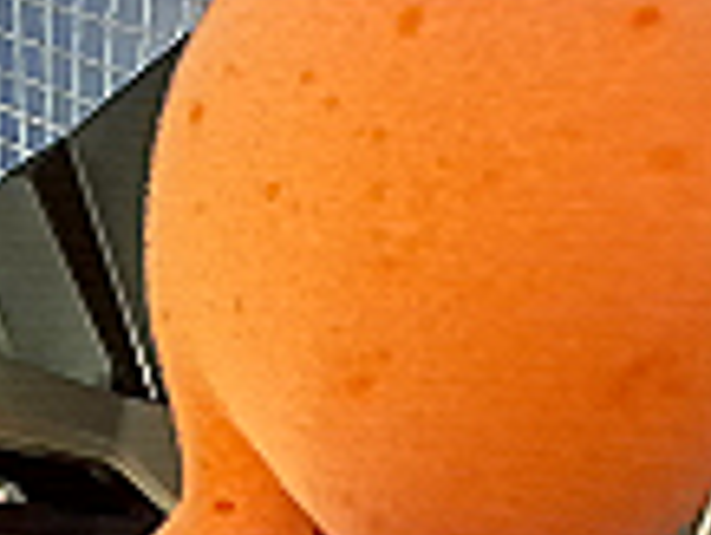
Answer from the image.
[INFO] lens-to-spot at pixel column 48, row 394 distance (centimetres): 24.1
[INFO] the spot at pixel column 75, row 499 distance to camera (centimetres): 26.6
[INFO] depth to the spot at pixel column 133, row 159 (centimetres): 43.3
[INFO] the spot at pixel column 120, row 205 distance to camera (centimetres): 44.6
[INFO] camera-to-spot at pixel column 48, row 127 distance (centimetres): 74.2
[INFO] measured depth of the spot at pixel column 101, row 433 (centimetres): 25.0
